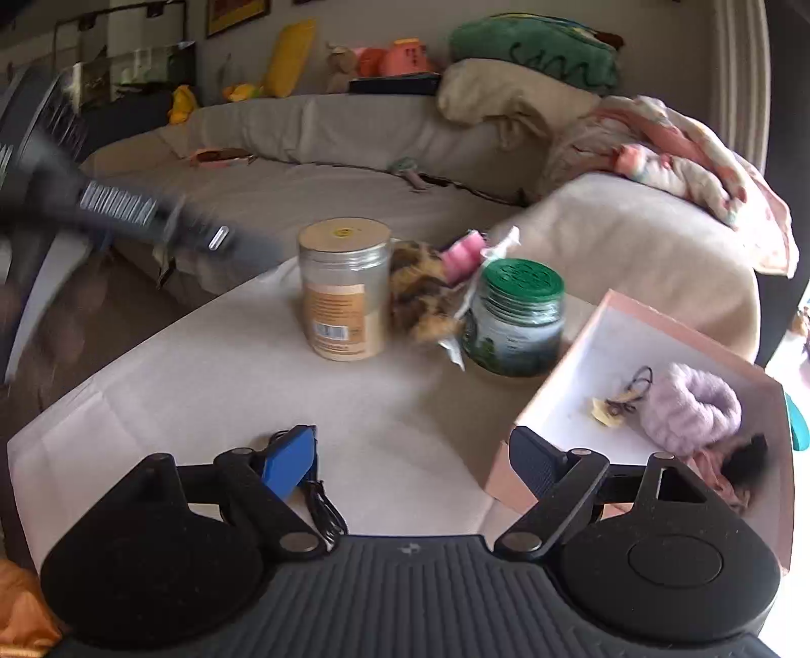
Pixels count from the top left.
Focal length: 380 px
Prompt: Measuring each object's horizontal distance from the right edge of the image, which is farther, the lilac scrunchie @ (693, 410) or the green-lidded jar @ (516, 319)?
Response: the green-lidded jar

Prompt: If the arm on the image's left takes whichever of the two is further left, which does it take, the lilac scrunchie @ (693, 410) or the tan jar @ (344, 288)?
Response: the tan jar

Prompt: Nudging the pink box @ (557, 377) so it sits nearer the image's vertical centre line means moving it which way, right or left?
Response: left

